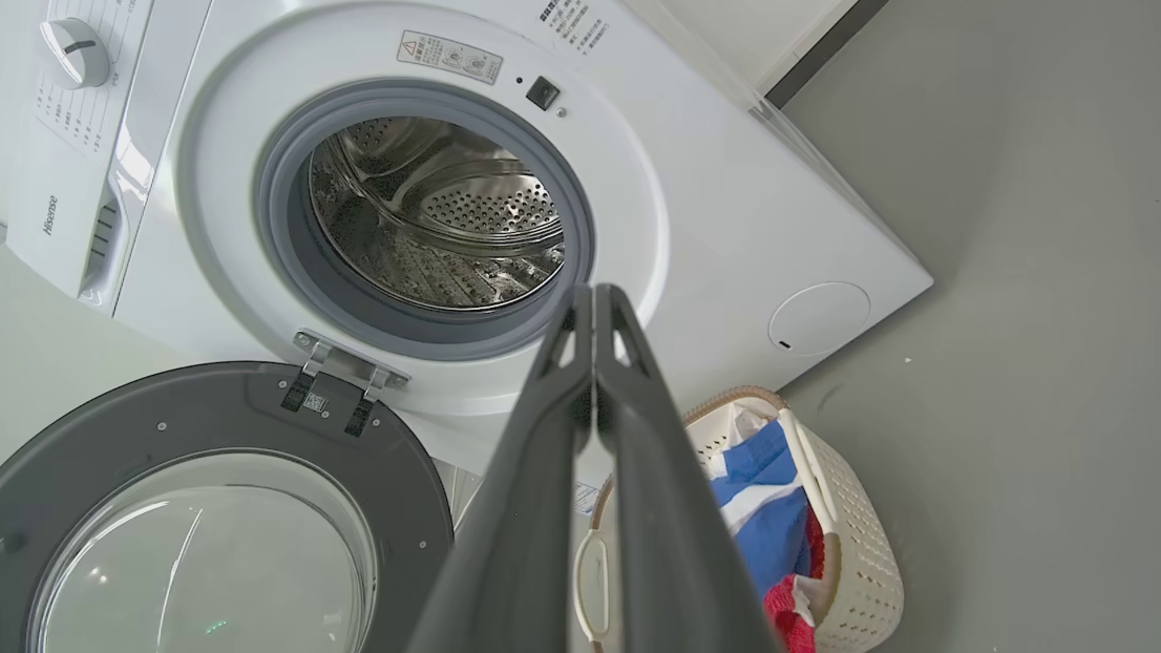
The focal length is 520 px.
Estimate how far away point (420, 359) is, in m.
0.644
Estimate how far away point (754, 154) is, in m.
0.459
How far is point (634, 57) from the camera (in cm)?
40.7
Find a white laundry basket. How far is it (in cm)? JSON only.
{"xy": [858, 620], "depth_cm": 39.9}
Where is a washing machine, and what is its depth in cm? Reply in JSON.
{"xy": [480, 127], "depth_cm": 46.0}
